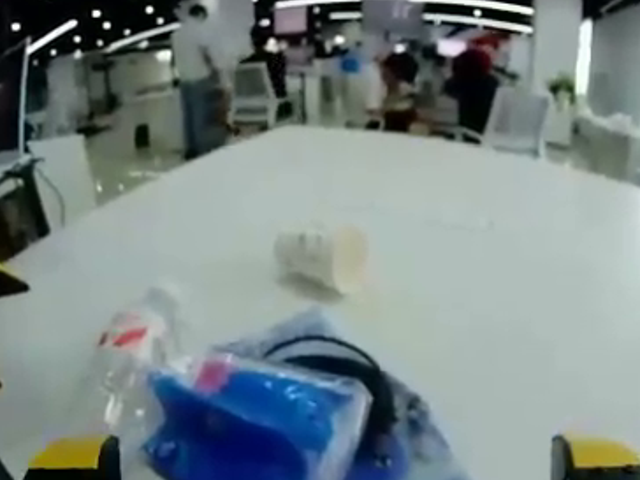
Q: Dragging a cursor across the photo from the left edge to the right edge, which would it pass first, the bottle at (122, 364) or the paper cup?
(A) the bottle
(B) the paper cup
A: A
Q: From the camera's view, which way should the paper cup be slid if it is meant to get closer to the bottle at (122, 364) sideways: right or left?
(A) left
(B) right
A: A
Q: If someone said the bottle at (122, 364) is nearer the camera than the paper cup, would they be right or wrong?
(A) wrong
(B) right
A: B
